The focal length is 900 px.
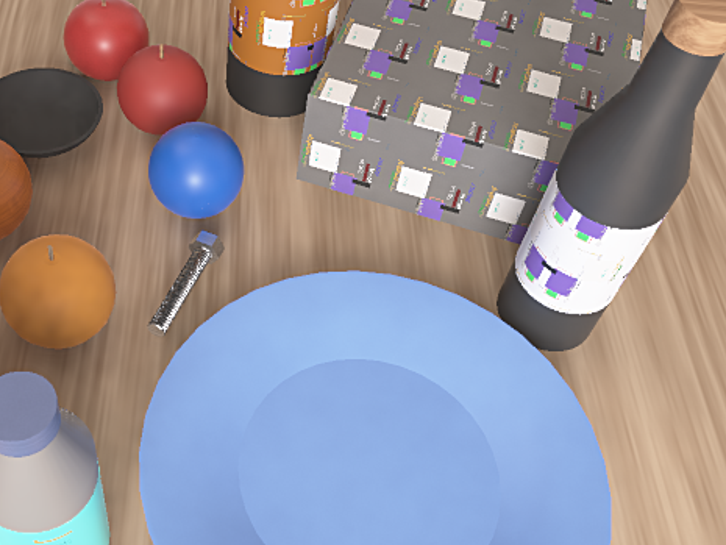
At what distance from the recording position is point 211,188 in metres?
0.55

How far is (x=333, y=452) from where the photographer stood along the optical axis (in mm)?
498

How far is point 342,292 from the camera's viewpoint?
1.802 feet

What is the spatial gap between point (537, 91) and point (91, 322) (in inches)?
12.54

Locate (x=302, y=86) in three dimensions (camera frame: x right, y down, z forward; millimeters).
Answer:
(-44, -133, 644)

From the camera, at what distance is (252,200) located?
607mm

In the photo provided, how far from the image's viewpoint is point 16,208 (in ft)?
1.72

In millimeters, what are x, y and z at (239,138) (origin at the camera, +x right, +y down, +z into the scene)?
(-89, -97, 641)

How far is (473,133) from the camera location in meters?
0.56

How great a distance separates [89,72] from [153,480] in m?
0.32

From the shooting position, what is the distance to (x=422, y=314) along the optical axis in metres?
0.55

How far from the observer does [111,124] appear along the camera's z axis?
631 mm
